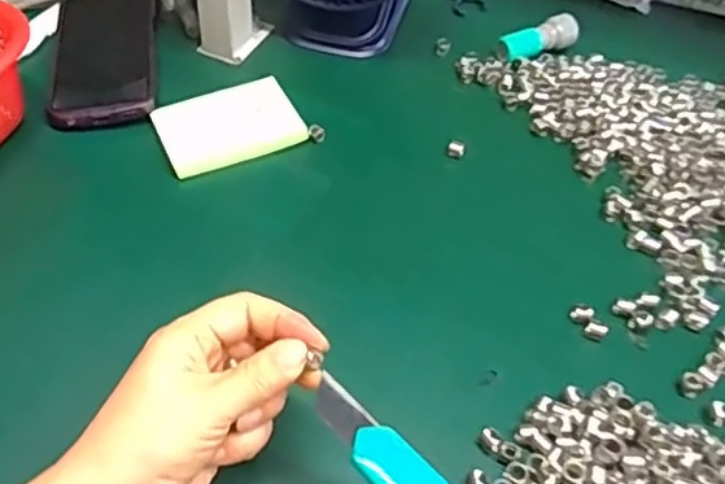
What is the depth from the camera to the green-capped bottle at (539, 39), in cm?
59.2
